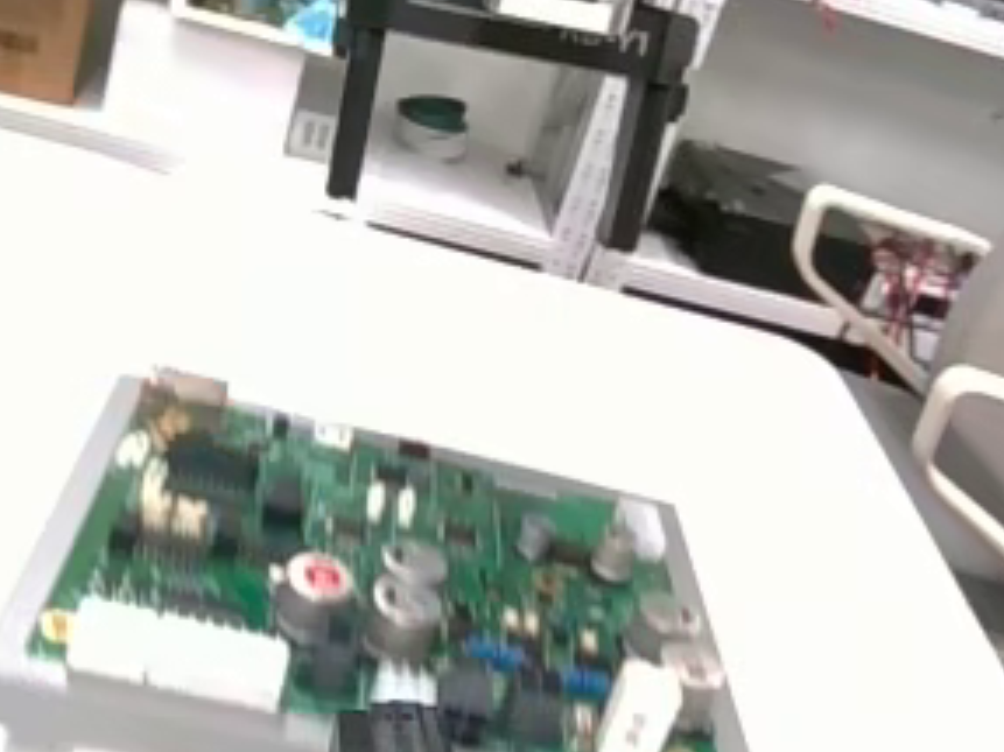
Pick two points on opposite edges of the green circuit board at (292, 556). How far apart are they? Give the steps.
Physical span ≈ 16.3 cm
Opposite edges: (87, 512), (644, 634)
Span in the image = √((644 − 87)² + (634 − 512)²) = 570 px
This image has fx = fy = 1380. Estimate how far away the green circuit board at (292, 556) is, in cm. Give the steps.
Depth = focal length × physical span / span in the image = 1380 × 16.3 / 570 = 39.5 cm
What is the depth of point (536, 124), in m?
3.02
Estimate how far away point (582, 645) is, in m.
0.40
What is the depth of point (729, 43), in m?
2.91
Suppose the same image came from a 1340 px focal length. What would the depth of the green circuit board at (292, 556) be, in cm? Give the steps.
Depth = focal length × physical span / span in the image = 1340 × 16.3 / 570 = 38.3 cm
